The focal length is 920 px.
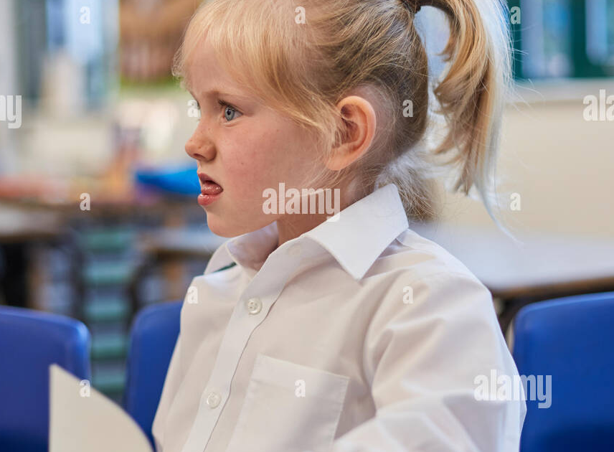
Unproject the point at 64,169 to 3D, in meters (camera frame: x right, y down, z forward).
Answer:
(-1.65, -0.38, 6.26)

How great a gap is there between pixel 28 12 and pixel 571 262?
23.0ft

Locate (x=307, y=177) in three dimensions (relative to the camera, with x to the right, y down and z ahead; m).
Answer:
(0.00, -0.05, 0.91)

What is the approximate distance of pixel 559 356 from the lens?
110 cm

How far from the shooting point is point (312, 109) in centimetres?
89

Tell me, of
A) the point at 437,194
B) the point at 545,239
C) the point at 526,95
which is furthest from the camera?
the point at 526,95

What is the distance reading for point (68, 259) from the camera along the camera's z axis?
3495 millimetres

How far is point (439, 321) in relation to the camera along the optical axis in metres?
0.71

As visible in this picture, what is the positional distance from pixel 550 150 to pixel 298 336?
79.9 inches

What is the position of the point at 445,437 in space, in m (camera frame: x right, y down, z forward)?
(0.10, 0.15, 0.65)

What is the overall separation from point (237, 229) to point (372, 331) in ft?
0.67

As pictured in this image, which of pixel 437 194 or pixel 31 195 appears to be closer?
pixel 437 194

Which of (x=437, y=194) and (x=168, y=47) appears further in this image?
(x=168, y=47)

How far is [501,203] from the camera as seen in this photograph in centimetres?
107

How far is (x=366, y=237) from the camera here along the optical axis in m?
0.85

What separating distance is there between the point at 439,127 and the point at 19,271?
2.66m

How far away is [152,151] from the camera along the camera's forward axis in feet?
14.5

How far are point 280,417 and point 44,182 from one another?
10.8 ft

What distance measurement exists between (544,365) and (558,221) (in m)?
1.65

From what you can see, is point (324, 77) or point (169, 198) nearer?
point (324, 77)

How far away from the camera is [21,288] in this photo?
3.37 meters

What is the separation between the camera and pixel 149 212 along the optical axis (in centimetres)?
302

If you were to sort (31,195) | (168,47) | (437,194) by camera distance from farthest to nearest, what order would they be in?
(168,47) > (31,195) > (437,194)
